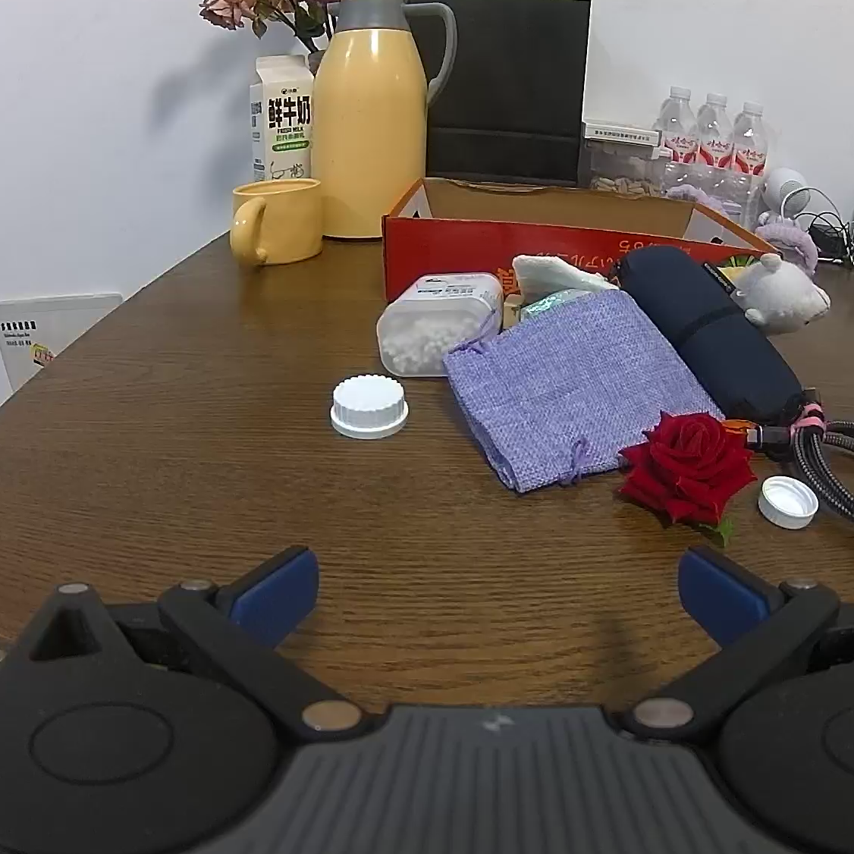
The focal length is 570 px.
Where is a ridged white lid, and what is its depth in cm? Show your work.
Pixel: (370, 406)
Edges: (331, 406), (407, 406)
Size in the image = 407 - 331 = 76 px
Actual size: about 3.8 cm
Depth = focal length * actual size / size in the image = 570 * 3.8 / 76 = 28.5 cm
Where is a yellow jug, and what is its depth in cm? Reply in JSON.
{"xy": [374, 94], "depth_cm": 53.4}
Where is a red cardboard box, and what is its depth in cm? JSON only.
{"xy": [450, 227], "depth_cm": 40.4}
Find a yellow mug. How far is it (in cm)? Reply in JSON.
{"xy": [277, 218], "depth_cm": 50.1}
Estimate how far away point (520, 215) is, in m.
0.616
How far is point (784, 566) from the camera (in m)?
0.214
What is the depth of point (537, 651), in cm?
17.8
